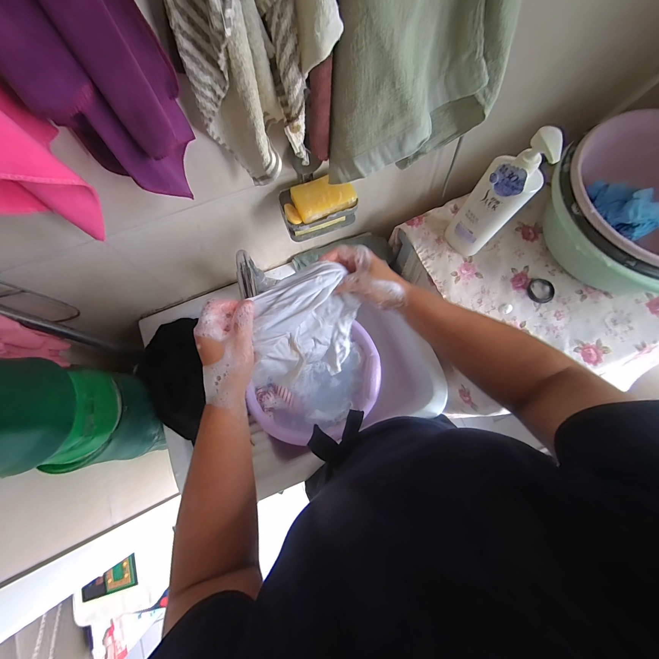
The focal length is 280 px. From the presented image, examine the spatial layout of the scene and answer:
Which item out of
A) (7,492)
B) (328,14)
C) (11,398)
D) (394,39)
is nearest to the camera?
(328,14)

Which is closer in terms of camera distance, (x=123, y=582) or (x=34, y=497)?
(x=34, y=497)

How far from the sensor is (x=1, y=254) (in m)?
0.436

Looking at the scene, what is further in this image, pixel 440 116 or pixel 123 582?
pixel 123 582

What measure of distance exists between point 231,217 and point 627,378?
3.271 ft

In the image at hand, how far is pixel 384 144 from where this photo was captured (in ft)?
1.200

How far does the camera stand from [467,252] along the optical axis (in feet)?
2.107

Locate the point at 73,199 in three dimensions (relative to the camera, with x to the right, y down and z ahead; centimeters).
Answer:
(-30.1, -15.3, 33.5)

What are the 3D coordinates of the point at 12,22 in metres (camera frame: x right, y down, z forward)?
(-0.229, -0.222, 0.206)

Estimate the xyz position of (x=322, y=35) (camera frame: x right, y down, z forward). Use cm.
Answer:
(-0.6, -26.2, 25.4)

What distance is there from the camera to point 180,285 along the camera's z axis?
2.293 ft

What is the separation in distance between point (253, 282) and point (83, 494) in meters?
0.554

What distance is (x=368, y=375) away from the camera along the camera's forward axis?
738 mm

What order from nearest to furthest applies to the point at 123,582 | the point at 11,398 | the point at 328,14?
the point at 328,14 → the point at 11,398 → the point at 123,582

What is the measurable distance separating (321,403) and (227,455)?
1.408 ft

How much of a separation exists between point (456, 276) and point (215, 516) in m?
0.607

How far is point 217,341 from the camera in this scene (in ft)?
1.042

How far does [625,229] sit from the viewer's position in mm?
572

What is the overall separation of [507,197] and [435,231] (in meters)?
0.190

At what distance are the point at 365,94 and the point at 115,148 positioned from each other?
0.276m

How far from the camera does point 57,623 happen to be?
0.890 m

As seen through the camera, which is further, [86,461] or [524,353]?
[86,461]

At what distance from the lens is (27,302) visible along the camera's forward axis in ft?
1.833
